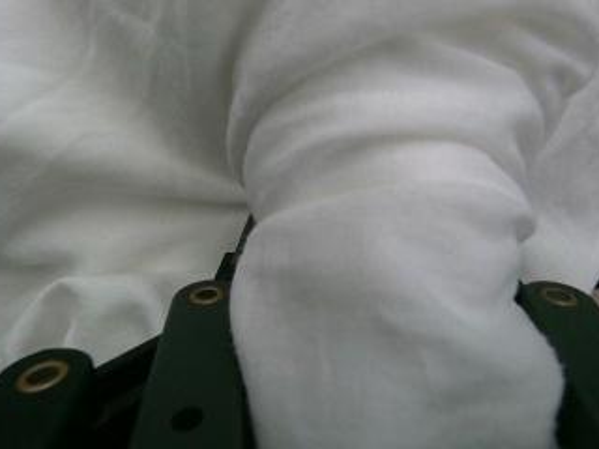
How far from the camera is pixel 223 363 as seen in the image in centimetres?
6.9

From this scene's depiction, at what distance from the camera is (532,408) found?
0.195 feet

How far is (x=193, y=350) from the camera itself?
0.238 ft

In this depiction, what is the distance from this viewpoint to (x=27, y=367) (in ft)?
0.222

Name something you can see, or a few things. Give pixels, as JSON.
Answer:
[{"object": "white cloth", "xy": [386, 309]}]

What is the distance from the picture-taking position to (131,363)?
76mm

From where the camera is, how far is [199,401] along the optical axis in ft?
0.202
